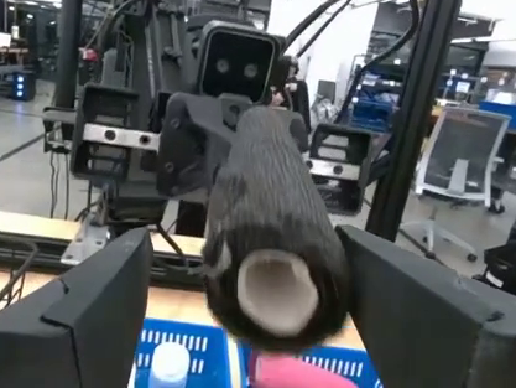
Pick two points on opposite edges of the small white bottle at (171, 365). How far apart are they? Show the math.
Real span ≈ 3.4 cm
Endpoints: (151, 365), (189, 365)
Span in the image = 189 - 151 = 38 px
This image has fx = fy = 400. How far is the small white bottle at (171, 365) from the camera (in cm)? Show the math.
Depth = focal length × real span / span in the image = 400 × 3.4 / 38 = 35.8 cm
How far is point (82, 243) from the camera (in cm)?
60.4
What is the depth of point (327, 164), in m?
0.26
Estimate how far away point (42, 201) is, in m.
2.85
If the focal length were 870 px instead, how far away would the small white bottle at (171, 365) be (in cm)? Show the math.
Depth = focal length × real span / span in the image = 870 × 3.4 / 38 = 77.8 cm
